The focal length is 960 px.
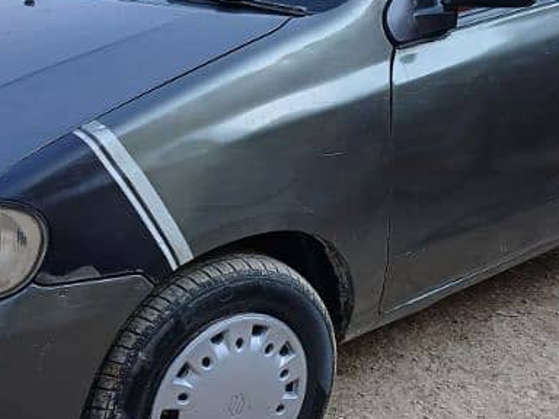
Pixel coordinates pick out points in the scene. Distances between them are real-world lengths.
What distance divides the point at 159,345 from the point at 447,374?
1408 mm

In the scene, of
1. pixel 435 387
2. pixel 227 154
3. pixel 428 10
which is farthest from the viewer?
pixel 435 387

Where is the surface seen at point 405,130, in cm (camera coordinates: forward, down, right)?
(259, -21, 34)

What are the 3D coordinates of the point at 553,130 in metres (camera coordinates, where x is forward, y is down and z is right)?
(3.05, -0.25, 0.87)

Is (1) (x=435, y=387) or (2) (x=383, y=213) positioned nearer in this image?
(2) (x=383, y=213)

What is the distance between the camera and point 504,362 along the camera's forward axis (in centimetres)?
335

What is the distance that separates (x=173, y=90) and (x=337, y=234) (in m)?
0.60

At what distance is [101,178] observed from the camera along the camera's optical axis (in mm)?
2027

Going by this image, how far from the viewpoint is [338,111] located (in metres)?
2.43

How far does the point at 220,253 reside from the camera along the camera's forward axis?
2.32 meters

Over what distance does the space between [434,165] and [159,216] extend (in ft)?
3.01

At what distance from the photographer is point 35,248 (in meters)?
1.96

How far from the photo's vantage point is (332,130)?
242cm

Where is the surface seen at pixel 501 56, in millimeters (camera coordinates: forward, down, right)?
(2836, -452, 653)

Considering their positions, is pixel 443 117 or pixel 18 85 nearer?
pixel 18 85

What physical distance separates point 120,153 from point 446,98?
1.03 metres

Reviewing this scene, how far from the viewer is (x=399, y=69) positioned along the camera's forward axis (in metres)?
2.57

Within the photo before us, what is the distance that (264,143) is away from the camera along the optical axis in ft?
7.49

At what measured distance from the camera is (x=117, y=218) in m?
2.05

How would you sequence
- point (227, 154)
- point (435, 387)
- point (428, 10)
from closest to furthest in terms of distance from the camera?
point (227, 154) < point (428, 10) < point (435, 387)

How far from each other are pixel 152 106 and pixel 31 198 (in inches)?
13.9

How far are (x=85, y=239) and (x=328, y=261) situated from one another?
793mm

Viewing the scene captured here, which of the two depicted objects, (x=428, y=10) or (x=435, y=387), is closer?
(x=428, y=10)
